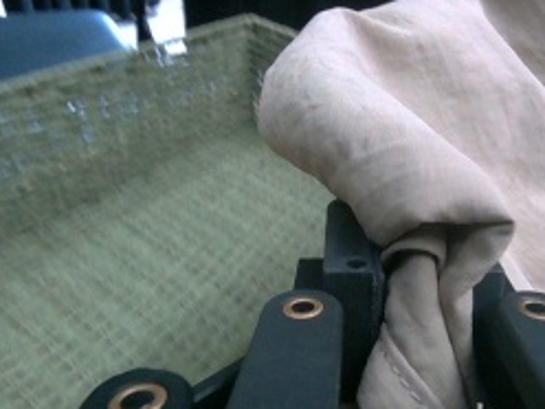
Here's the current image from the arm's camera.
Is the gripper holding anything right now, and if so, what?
Yes, it is holding a piece of beige or pinkish fabric between its jaws.
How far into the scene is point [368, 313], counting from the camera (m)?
0.081
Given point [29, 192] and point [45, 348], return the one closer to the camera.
point [45, 348]
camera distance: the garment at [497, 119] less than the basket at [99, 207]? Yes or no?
Yes
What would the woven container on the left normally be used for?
Holding or storing things
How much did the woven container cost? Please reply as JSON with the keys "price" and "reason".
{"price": null, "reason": "I can't tell the price from the photo."}
